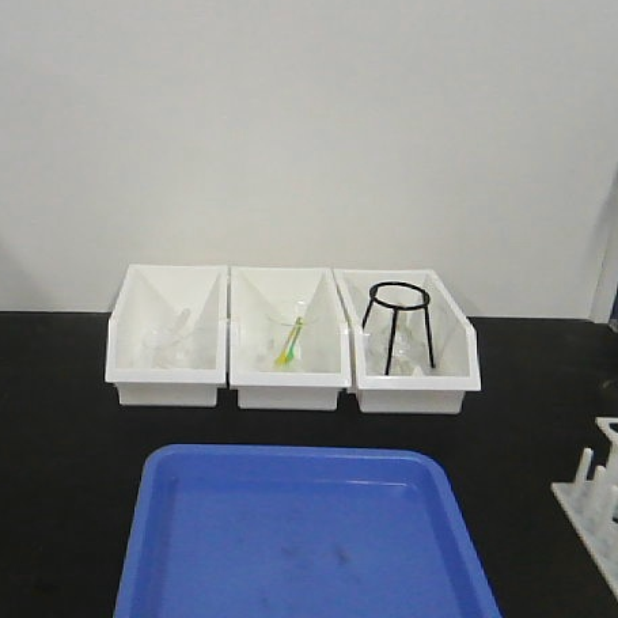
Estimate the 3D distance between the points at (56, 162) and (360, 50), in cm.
49.2
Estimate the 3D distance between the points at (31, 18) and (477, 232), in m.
0.767
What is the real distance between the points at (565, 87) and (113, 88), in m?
0.676
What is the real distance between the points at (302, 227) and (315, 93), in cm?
21.2
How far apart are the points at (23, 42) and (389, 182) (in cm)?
59.3
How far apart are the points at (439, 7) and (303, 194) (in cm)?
33.0
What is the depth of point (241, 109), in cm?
101.5
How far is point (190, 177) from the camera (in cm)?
106.2
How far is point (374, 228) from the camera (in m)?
1.083
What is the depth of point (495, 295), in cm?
113.9
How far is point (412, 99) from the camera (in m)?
1.009
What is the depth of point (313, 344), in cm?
101.7
